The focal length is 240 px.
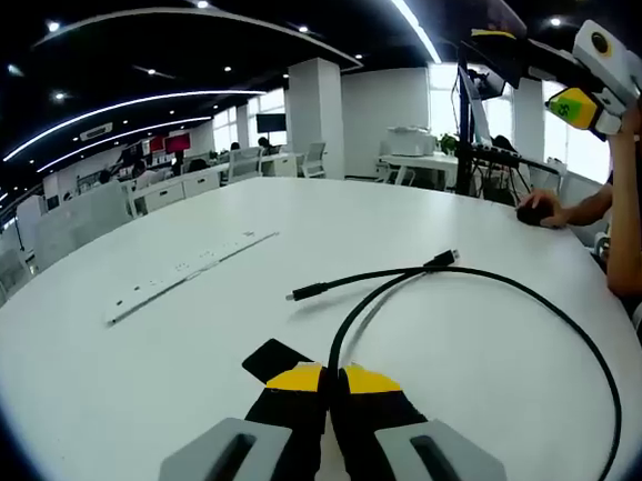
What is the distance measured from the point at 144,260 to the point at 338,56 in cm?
474.8

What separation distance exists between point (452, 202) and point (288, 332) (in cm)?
49.8

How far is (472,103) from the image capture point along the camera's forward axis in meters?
0.492

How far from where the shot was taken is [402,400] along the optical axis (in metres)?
0.065

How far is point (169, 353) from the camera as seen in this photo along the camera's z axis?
0.495ft

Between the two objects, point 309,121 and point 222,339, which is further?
point 309,121

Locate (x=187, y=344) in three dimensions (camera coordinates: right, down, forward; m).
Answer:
(-0.116, 0.087, 0.162)

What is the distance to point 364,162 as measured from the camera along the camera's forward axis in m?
4.769

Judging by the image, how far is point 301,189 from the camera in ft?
2.288

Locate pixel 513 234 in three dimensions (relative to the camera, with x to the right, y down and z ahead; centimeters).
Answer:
(34.6, -1.6, 31.7)

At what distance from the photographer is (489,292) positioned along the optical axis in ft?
0.637

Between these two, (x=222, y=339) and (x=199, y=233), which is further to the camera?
(x=199, y=233)

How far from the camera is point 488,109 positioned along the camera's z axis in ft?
9.509

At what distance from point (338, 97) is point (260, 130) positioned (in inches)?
63.48

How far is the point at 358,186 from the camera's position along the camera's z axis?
69.6cm

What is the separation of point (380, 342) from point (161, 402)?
17.3 centimetres

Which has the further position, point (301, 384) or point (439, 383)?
point (439, 383)
